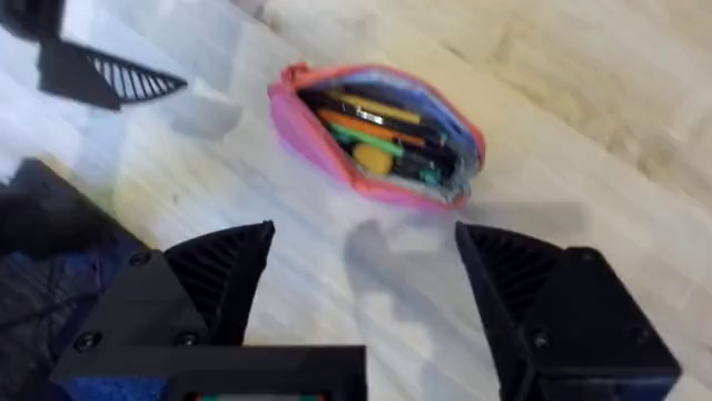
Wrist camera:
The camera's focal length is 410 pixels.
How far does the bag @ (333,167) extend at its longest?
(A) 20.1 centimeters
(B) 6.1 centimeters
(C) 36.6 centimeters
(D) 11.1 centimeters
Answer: (A) 20.1 centimeters
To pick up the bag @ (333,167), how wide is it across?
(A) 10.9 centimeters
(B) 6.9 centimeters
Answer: (A) 10.9 centimeters
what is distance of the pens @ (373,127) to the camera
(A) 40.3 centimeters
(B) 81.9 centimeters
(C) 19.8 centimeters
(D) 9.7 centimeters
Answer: (A) 40.3 centimeters
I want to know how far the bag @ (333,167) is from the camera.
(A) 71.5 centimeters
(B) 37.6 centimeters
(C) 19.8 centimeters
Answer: (B) 37.6 centimeters
